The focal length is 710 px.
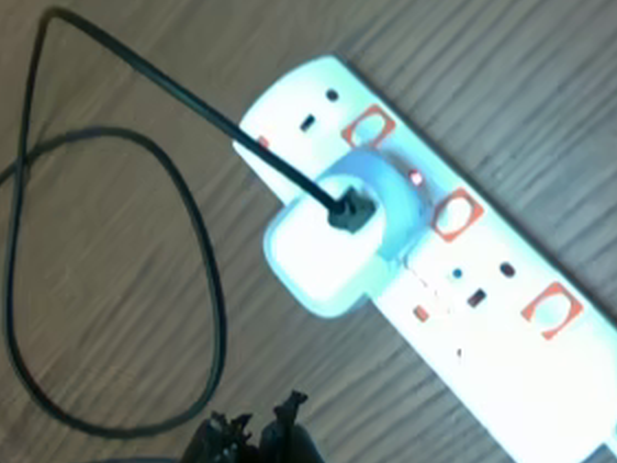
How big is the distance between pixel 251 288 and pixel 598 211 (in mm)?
171

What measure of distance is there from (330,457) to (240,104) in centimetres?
18.6

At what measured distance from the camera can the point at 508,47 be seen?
0.319 meters

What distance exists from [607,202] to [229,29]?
0.207 metres

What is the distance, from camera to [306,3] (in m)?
0.359

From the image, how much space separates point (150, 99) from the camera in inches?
15.78

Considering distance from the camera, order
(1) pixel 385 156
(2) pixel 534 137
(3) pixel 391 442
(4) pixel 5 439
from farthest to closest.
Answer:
(4) pixel 5 439 → (3) pixel 391 442 → (2) pixel 534 137 → (1) pixel 385 156

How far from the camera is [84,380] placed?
423 mm

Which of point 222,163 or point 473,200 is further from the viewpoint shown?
point 222,163

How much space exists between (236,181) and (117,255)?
0.090 metres

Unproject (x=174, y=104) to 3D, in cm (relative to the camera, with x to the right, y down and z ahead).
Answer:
(-7.5, -7.2, 39.4)

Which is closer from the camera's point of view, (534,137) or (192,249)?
(534,137)

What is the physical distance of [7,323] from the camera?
44.6cm

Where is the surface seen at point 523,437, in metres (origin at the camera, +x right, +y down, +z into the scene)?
(0.086, 0.083, 0.296)

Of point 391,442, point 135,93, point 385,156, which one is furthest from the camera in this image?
point 135,93

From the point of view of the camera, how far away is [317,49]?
1.172ft

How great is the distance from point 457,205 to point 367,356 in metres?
0.090

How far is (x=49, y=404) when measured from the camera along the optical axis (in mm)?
430

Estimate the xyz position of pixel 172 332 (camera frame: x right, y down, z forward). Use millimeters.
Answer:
(-76, 56, 396)

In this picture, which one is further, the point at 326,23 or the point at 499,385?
the point at 326,23

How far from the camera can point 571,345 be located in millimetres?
287

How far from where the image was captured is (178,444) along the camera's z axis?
0.395m

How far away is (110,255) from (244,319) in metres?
0.095
